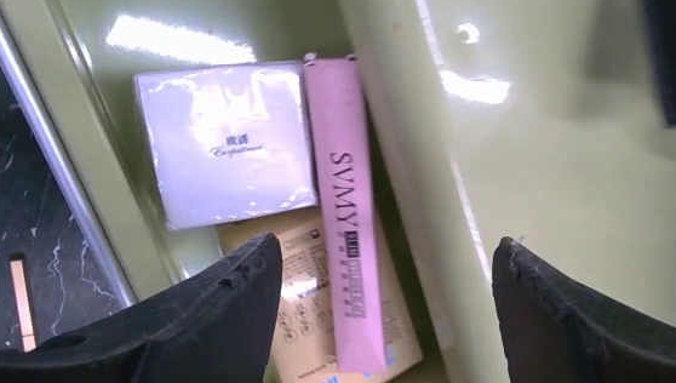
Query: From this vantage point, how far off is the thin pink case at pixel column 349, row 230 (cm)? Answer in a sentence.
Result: The thin pink case at pixel column 349, row 230 lies at roughly 19.8 centimeters from the camera.
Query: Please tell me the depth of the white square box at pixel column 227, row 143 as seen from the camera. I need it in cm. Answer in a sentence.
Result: Along the camera's viewing axis, the white square box at pixel column 227, row 143 is 18.8 centimeters out.
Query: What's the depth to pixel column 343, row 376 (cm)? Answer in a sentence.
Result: The depth of pixel column 343, row 376 is 23.5 centimeters.
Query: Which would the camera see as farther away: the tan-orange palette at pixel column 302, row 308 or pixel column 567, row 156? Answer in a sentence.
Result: As for the tan-orange palette at pixel column 302, row 308 and pixel column 567, row 156, the farther away is the tan-orange palette at pixel column 302, row 308.
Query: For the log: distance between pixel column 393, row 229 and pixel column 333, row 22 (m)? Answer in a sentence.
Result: Pixel column 393, row 229 and pixel column 333, row 22 are 0.099 meters apart.
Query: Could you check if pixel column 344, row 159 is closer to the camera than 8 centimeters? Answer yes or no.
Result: No
